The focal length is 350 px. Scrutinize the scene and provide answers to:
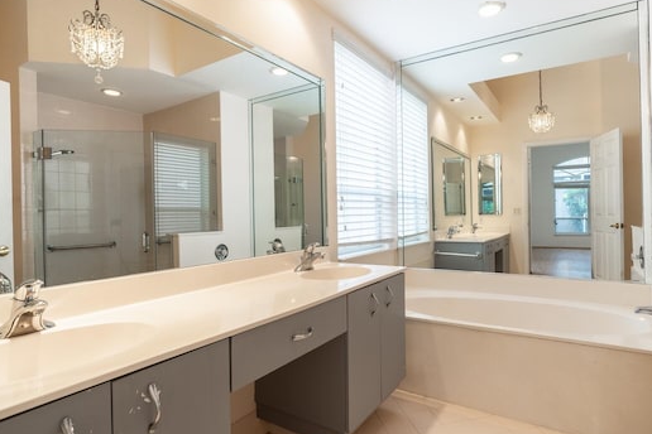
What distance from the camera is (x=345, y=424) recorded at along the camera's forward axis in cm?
156

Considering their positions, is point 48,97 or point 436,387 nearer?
point 48,97

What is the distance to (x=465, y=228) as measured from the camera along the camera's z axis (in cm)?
311

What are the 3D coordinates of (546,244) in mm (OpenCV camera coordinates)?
(1827, 224, 2745)

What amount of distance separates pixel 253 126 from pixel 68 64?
812 millimetres

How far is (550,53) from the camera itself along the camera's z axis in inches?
102

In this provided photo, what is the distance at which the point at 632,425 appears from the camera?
1609mm

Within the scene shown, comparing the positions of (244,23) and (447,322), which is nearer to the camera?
(244,23)

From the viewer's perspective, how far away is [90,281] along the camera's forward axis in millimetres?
1242

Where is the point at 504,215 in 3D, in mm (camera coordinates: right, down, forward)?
(1572, -17, 2936)

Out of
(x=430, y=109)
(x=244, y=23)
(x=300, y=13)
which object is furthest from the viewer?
(x=430, y=109)

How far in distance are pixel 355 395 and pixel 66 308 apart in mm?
1155

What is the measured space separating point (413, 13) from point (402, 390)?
2.54 metres

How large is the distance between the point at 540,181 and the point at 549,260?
0.66 metres

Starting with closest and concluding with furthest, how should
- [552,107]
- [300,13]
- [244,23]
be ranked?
1. [244,23]
2. [300,13]
3. [552,107]

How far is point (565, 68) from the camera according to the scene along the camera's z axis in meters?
2.66

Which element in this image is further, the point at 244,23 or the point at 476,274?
the point at 476,274

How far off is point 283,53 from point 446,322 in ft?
6.17

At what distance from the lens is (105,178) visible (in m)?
1.32

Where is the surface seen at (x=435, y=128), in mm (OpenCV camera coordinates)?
(1095, -884, 3372)

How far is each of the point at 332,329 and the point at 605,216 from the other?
2396 millimetres

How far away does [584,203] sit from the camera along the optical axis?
2600mm

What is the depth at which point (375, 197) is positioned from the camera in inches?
115
